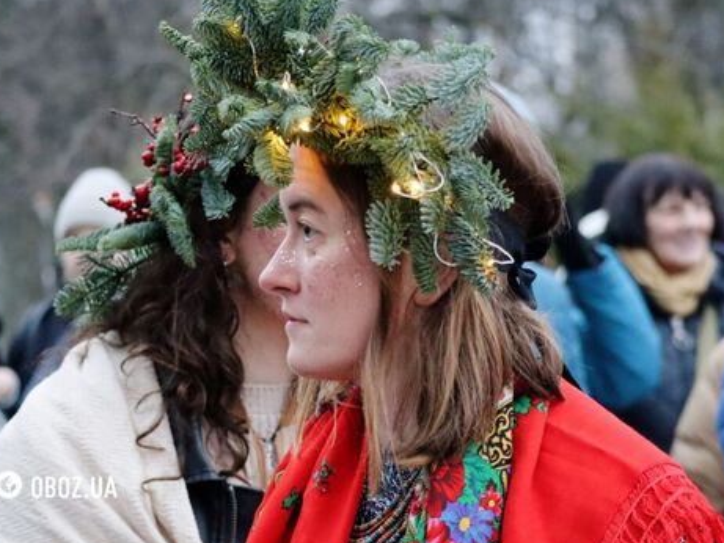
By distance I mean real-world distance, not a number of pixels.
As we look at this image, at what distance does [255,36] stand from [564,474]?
83 centimetres

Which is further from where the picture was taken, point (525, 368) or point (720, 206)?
point (720, 206)

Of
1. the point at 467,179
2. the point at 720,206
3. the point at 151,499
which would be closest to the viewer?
the point at 467,179

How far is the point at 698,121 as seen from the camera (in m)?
15.7

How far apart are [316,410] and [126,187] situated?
18.7 ft

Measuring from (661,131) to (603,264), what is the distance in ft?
33.2

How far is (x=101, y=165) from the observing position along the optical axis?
12739 mm

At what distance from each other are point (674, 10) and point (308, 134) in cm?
1872

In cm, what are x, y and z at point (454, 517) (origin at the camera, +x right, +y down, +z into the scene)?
(13, 35, 236)

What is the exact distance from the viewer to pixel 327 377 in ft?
8.32

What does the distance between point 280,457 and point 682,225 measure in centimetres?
362

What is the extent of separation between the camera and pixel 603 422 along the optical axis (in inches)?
95.6

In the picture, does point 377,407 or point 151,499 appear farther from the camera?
point 151,499

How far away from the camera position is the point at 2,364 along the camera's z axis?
24.1ft

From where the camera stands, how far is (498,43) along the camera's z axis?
13.0 m

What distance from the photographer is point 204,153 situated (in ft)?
9.23

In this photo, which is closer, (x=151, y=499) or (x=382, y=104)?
(x=382, y=104)

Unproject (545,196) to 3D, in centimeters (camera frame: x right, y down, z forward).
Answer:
(28, -11, 253)

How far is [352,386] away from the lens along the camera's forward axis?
267 cm

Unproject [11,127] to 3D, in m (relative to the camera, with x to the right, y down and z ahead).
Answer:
(-2.80, -1.15, 13.29)

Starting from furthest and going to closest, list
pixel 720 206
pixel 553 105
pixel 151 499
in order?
1. pixel 553 105
2. pixel 720 206
3. pixel 151 499

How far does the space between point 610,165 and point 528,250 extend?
544cm

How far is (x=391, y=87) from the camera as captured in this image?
244 cm
